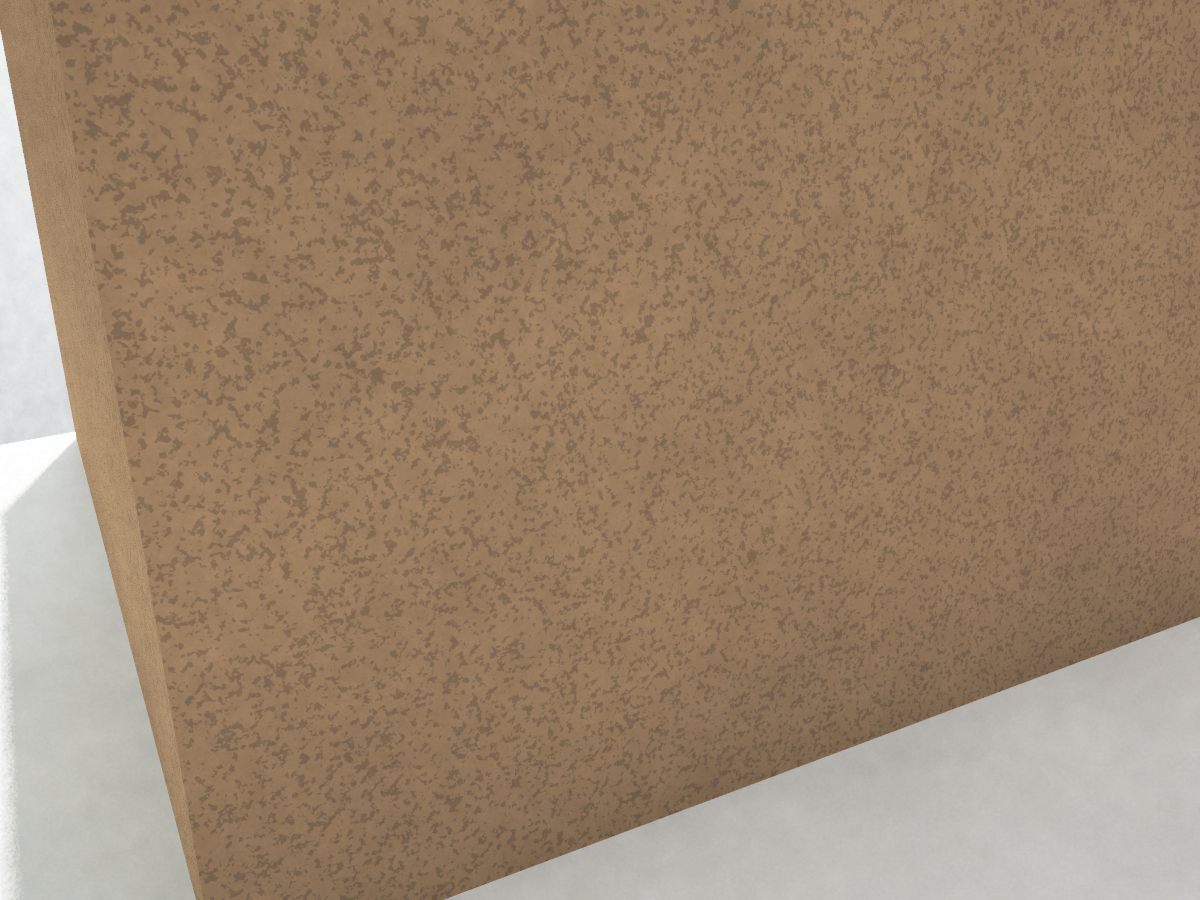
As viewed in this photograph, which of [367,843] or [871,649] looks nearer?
[367,843]

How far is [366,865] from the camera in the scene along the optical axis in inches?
8.39

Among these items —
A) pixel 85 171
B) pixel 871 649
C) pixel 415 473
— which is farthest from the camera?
pixel 871 649

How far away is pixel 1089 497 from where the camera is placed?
0.291 meters

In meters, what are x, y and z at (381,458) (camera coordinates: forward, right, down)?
(0.192, -0.039, 0.002)

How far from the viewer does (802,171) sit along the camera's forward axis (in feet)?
0.715

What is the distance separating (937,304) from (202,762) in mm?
180

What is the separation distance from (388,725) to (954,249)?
0.159 m

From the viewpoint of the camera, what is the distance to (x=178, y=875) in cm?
23.3

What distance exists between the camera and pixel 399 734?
20.9 centimetres

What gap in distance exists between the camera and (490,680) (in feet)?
0.706

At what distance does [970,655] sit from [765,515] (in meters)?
0.087

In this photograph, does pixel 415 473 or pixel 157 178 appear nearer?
pixel 157 178

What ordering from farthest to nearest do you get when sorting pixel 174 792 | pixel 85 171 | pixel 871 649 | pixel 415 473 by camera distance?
pixel 871 649
pixel 174 792
pixel 415 473
pixel 85 171

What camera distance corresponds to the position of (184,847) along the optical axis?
9.14 inches

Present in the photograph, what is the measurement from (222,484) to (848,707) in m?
0.163

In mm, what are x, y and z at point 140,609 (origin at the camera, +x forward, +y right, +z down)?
(224, -95, 33)

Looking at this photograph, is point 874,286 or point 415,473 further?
point 874,286

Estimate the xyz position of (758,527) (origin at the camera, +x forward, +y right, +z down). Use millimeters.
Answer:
(238, 35, 17)

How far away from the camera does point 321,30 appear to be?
16.8 centimetres

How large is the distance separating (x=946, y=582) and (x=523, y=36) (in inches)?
6.67

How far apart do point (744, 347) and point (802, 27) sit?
2.47 inches

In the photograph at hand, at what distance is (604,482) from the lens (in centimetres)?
21.5
